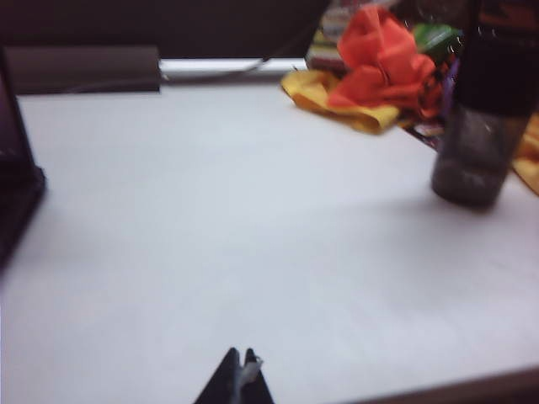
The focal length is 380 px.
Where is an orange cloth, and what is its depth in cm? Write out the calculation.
Pixel: (376, 46)
Opposite edges: (341, 54), (434, 66)
Apparent span = sqrt((434 - 341)^2 + (66 - 54)^2) = 94 px
Actual span ≈ 14.2 cm
Depth = focal length * actual span / apparent span = 380 * 14.2 / 94 = 57.4 cm
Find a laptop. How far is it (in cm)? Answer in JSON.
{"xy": [21, 178], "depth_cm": 36.0}
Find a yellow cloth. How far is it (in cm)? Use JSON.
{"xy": [307, 87], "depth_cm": 64.6}
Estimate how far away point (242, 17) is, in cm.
70.9
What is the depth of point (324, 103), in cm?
60.0
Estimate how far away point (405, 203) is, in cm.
39.3
